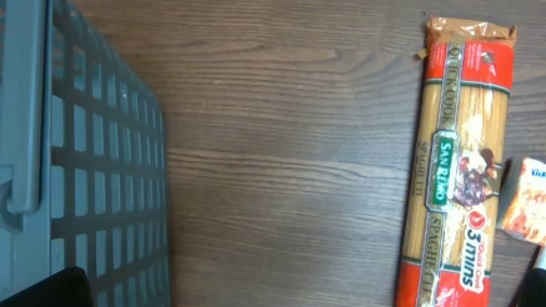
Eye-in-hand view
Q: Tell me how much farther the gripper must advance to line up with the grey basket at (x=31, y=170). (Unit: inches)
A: 2.6 in
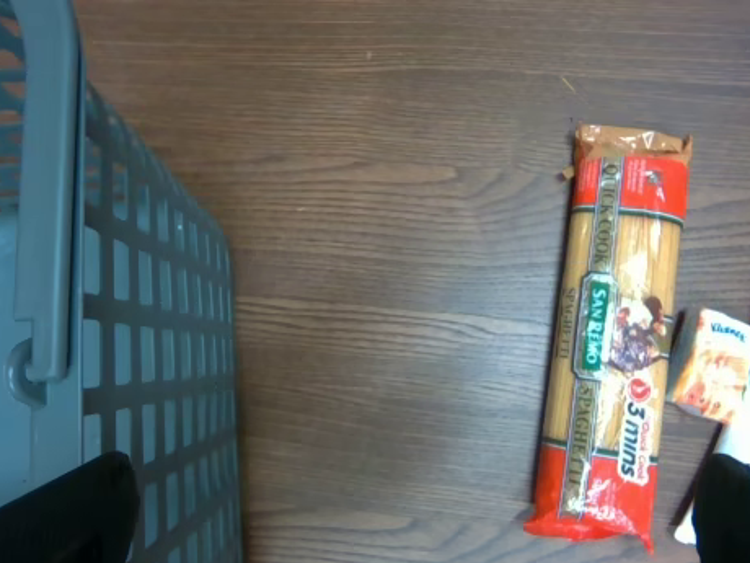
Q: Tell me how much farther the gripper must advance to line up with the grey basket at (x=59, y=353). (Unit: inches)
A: 2.7 in
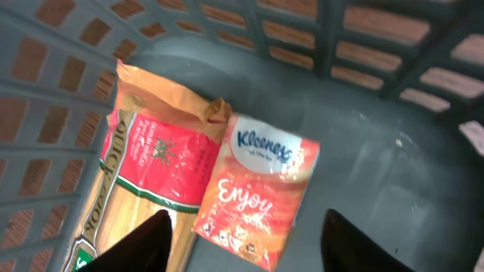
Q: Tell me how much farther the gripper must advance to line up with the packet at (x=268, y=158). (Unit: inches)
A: 2.0 in
